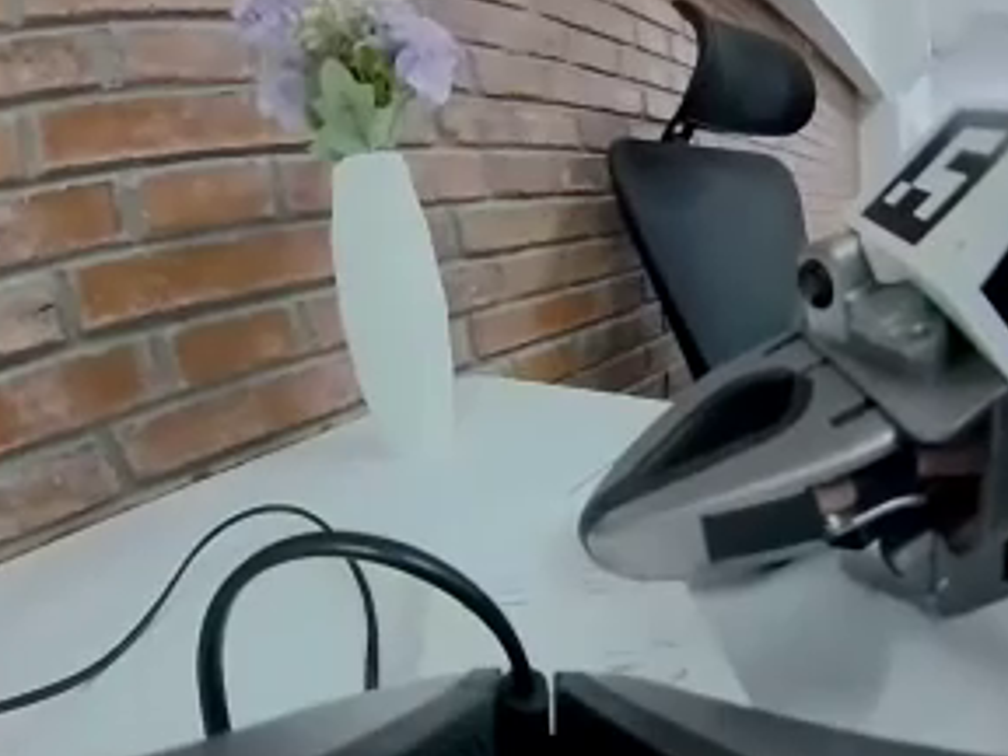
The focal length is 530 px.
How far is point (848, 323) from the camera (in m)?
0.159
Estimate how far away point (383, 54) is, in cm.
27.8
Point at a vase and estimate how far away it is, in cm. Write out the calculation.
Location: (383, 253)
Opposite edges: (340, 311), (444, 297)
Span in pixels = sqrt((444 - 340)^2 + (311 - 297)^2) = 105 px
Actual span: about 7.2 cm
Depth = focal length * actual span / span in pixels = 530 * 7.2 / 105 = 36.3 cm
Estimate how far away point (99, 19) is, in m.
0.270
